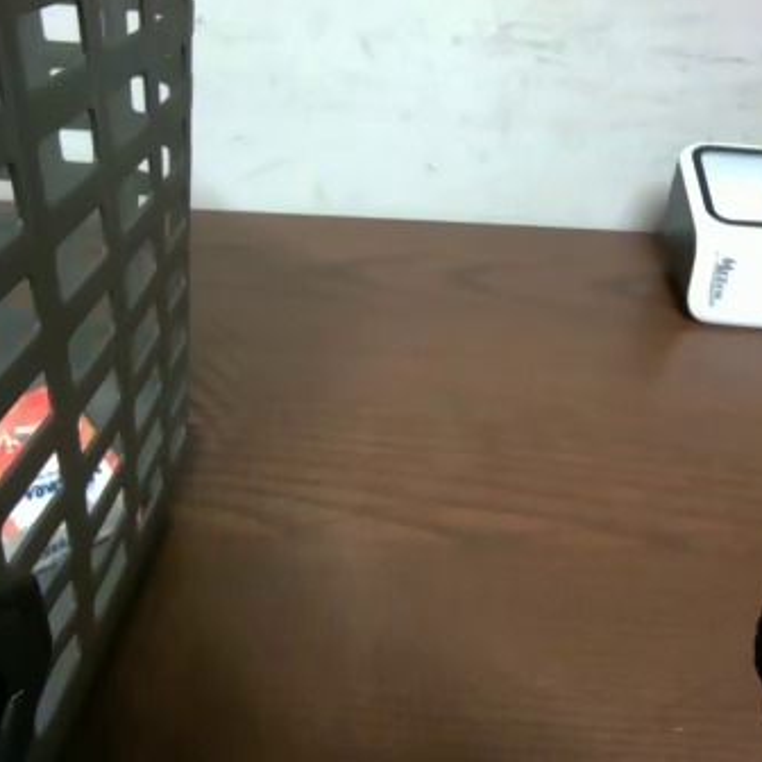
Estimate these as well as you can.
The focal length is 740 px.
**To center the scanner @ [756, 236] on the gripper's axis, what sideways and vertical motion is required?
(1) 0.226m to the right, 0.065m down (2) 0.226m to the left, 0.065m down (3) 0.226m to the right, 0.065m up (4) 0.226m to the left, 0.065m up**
(1)

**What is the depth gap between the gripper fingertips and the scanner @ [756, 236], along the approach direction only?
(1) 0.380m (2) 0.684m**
(1)

